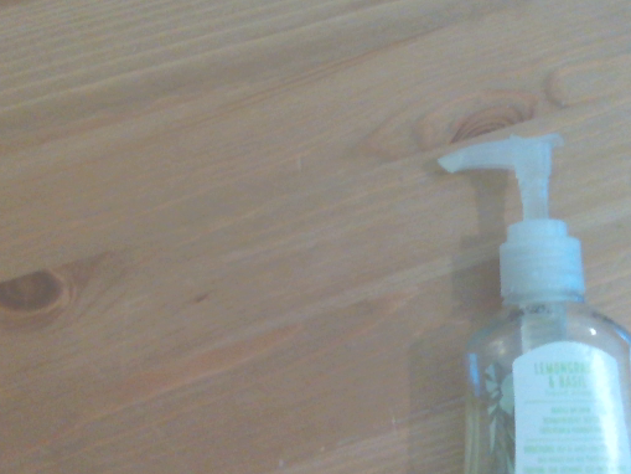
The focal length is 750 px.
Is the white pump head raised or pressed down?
The pump head is raised.

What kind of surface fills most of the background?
Light brown wood with knots

please estimate depth for the sanitizer seen at <552, 396>
[centimeters] Answer in a sentence.
From the look of it, the sanitizer seen at <552, 396> is 22.9 centimeters from the camera.

Determine whether the point at <531, 67> is located at a distance greater than 70 centimeters from the camera.
Nope

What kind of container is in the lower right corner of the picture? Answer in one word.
Bottle

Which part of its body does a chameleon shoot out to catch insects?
Its tongue

